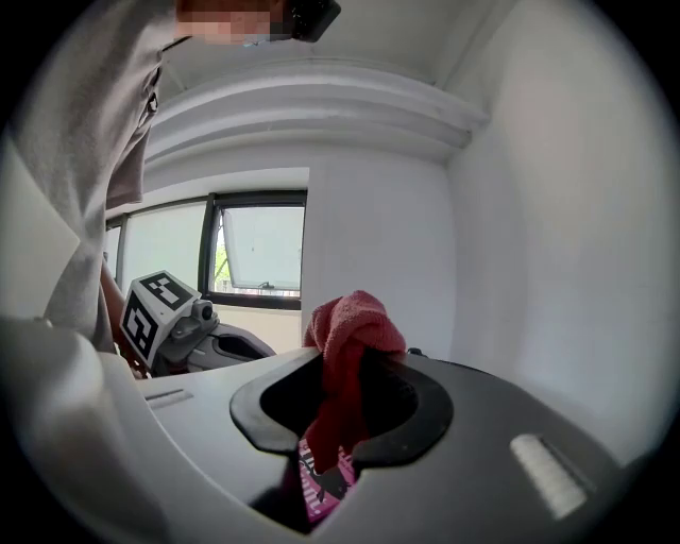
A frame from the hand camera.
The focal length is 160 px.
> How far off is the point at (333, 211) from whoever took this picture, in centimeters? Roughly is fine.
about 97 centimeters
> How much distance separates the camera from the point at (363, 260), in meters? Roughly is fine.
about 0.96 meters
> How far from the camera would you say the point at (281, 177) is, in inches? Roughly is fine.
about 42 inches
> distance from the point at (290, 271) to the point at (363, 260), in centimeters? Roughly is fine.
about 69 centimeters
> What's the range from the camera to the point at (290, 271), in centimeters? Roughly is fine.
about 135 centimeters
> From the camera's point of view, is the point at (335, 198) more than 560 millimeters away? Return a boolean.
true
